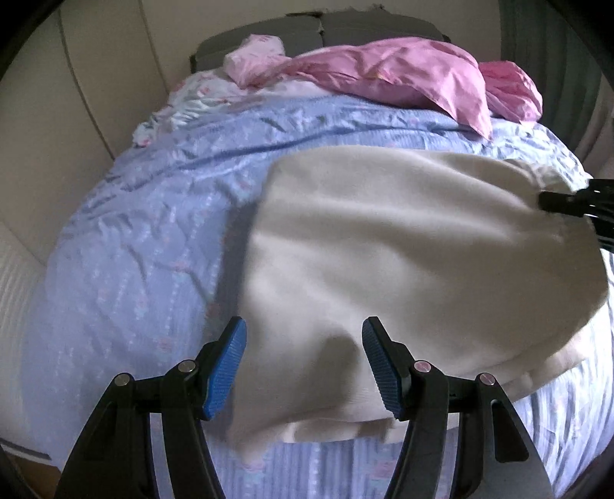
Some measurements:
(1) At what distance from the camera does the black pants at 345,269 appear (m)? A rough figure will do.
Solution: I can't tell, because I don't see any black pants.
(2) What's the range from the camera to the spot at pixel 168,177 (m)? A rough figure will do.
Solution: The spot at pixel 168,177 is at a depth of 0.35 metres.
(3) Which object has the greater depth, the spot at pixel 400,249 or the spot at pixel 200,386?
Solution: Of the spot at pixel 400,249 and the spot at pixel 200,386, the one sitting further away is the spot at pixel 400,249.
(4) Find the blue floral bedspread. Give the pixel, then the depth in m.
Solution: 134,238, 0.29 metres
